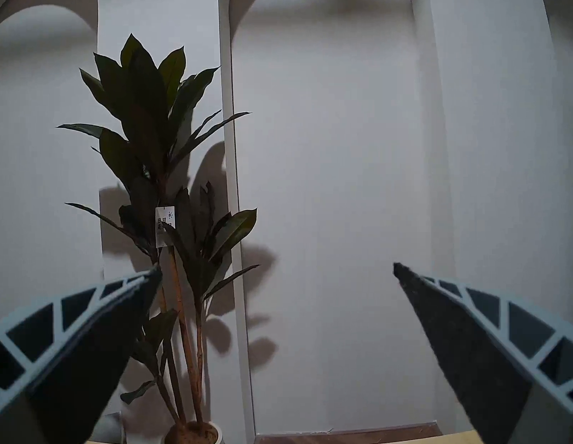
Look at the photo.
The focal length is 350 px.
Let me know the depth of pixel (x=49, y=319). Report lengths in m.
0.08
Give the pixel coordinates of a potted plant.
(x=159, y=172)
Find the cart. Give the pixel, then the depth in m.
can't see any cart
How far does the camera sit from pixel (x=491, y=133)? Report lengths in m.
1.18
